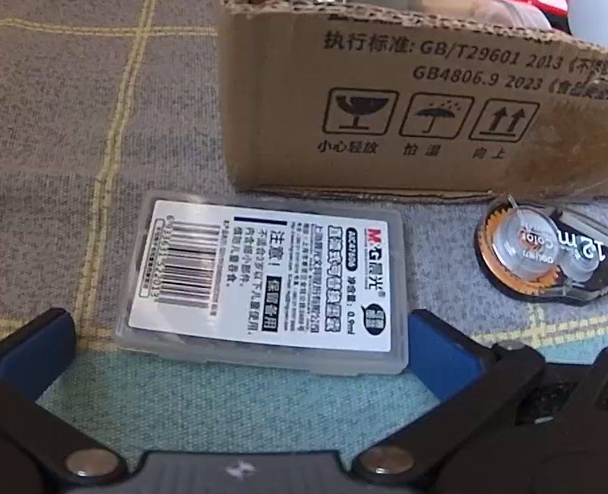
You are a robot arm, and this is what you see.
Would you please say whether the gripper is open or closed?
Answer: The gripper is open, with its two fingers spread wide apart.
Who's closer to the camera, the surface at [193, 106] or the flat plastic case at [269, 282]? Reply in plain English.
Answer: Looking at the surface at [193, 106] and the flat plastic case at [269, 282], what sits nearer the lens is the flat plastic case at [269, 282].
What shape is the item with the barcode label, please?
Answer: It is a flat rectangle with rounded corners.
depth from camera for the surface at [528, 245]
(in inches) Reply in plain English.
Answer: The distance between the camera and the surface at [528, 245] comes out to 7 inches.
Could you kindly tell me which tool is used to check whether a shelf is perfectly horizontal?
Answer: A spirit level
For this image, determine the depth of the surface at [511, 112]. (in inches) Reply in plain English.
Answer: The surface at [511, 112] lies at roughly 6 inches from the camera.
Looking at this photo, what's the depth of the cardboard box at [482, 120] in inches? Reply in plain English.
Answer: The range from the camera to the cardboard box at [482, 120] is 6 inches.
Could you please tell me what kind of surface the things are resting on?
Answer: They are resting on a grey and teal cloth with yellow lines.
